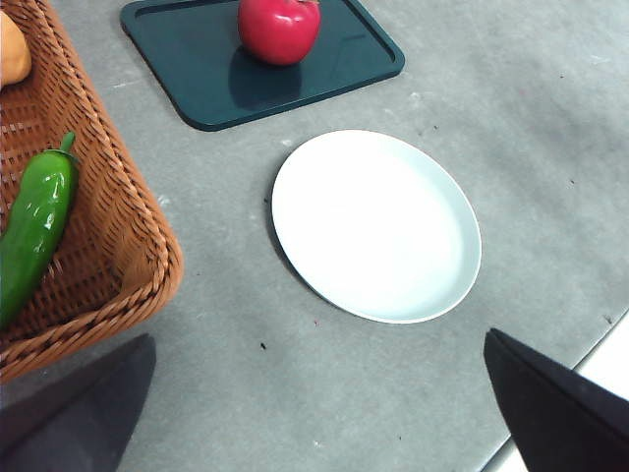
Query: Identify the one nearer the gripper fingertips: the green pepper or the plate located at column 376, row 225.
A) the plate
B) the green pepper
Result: B)
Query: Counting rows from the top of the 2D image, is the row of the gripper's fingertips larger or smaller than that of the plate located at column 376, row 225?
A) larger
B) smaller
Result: A)
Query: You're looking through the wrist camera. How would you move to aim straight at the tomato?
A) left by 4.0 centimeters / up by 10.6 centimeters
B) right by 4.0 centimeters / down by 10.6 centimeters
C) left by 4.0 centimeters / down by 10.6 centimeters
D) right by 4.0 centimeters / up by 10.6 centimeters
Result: A)
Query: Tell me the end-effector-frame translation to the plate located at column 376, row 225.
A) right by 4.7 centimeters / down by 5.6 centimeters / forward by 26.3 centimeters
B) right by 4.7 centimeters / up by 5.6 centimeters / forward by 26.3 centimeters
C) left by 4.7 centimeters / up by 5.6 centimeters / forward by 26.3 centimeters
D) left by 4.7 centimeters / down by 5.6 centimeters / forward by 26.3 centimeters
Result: A)
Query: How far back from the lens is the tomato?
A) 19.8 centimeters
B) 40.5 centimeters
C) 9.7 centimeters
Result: B)
